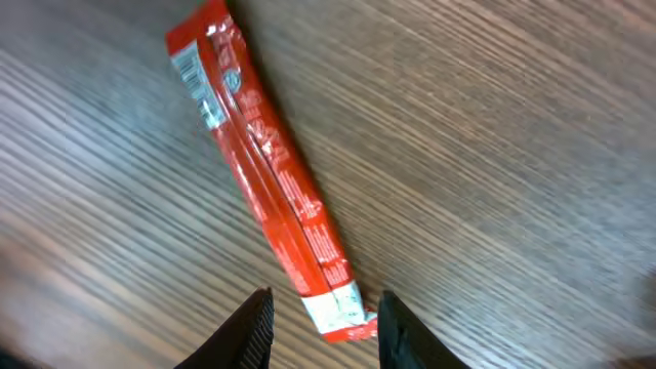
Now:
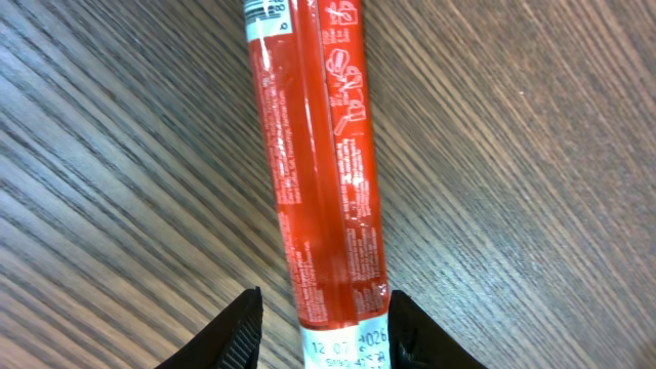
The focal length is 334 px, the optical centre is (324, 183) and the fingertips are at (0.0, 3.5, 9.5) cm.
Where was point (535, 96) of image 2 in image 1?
[443, 93]
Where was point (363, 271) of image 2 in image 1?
[325, 255]
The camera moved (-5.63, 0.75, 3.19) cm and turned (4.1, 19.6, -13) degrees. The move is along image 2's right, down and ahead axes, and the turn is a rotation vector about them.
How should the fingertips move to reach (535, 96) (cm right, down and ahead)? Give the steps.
In image 1: (443, 93)
Lens distortion: small
Without the rotation = (443, 93) rotated by (-4.1, -19.6, 13) degrees = (337, 137)
Disparity in x = 337 - 535 = -198 px
Pixels from centre = 337 - 324 = 13 px
Depth = (focal length × move right - pixels from centre × move ahead) / disparity = (334 × (-5.63) - 13 × 3.19) / (-198) = (-1880.42 - 41.47) / (-198) = -1921.89 / (-198) = 9.7 cm
Right of the camera = (x - centre x) × depth / focal length = (535 - 324) × 9.7 / 334 = 6.1 cm
Down from the camera = (y - centre y) × depth / focal length = (96 - 183) × 9.7 / 334 = -2.5 cm
From the fingertips = (right, down, depth) - fingertips = (6.1, -2.5, 9.7) - (0.0, 3.5, 9.5) = (6.1, -6.0, 0.2) cm
Between the fingers? no
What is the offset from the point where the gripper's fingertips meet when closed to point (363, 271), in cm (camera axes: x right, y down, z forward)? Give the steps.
In image 1: (325, 255)
Lens distortion: small
Without the rotation = (325, 255) rotated by (-4.1, -19.6, 13) degrees = (185, 271)
Disparity in x = 185 - 363 = -178 px
Pixels from centre = 185 - 324 = -139 px
Depth = (focal length × move right - pixels from centre × move ahead) / disparity = (334 × (-5.63) - (-139) × 3.19) / (-178) = (-1880.42 - (-443.41)) / (-178) = -1437.01 / (-178) = 8.1 cm
Right of the camera = (x - centre x) × depth / focal length = (363 - 324) × 8.1 / 334 = 0.9 cm
Down from the camera = (y - centre y) × depth / focal length = (271 - 183) × 8.1 / 334 = 2.1 cm
From the fingertips = (right, down, depth) - fingertips = (0.9, 2.1, 8.1) - (0.0, 3.5, 9.5) = (0.9, -1.4, -1.4) cm
Between the fingers? no
